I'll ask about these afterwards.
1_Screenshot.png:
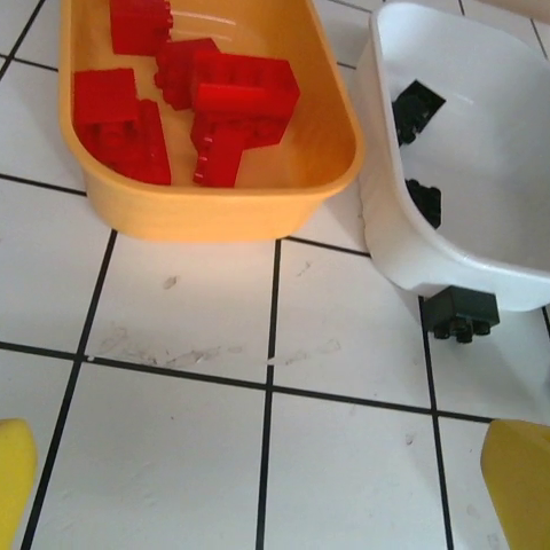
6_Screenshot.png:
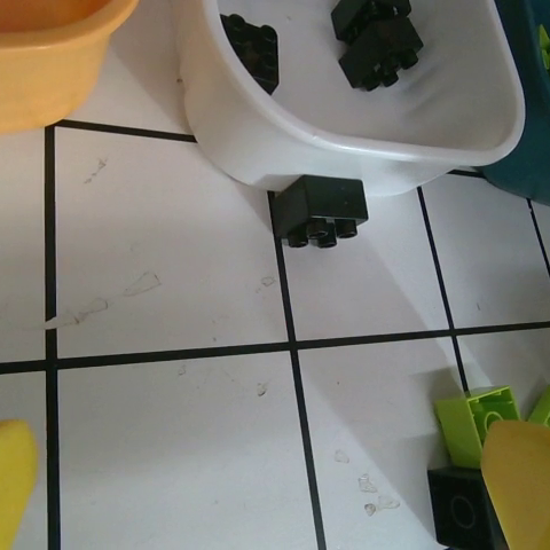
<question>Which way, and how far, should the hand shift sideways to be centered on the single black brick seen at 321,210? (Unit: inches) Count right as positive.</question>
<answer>+1.1</answer>
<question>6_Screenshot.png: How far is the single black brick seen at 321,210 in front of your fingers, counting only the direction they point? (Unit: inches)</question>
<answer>4.6</answer>
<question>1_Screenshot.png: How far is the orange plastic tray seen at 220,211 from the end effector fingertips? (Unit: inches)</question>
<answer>6.1</answer>
